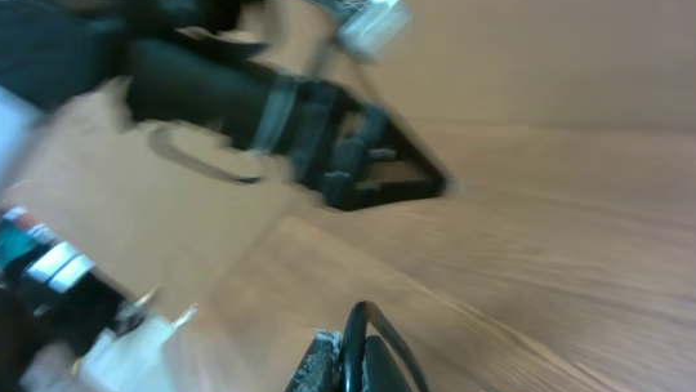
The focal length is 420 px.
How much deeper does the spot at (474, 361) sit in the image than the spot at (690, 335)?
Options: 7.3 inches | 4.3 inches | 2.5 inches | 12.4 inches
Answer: 4.3 inches
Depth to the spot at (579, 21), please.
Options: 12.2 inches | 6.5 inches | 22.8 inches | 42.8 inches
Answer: 22.8 inches
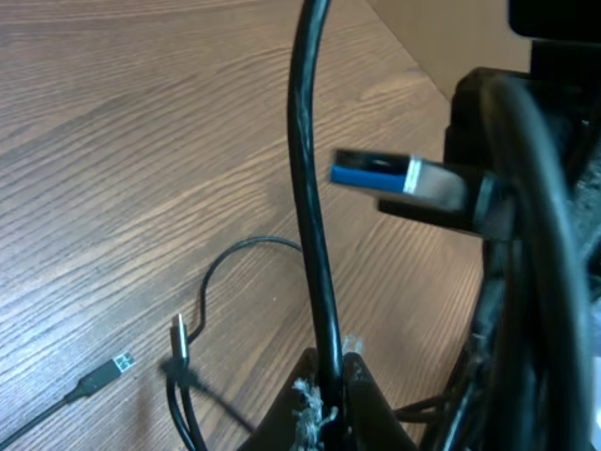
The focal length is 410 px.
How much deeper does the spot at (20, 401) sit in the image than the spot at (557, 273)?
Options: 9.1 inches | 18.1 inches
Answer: 9.1 inches
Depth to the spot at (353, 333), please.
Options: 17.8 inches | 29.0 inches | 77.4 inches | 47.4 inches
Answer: 17.8 inches
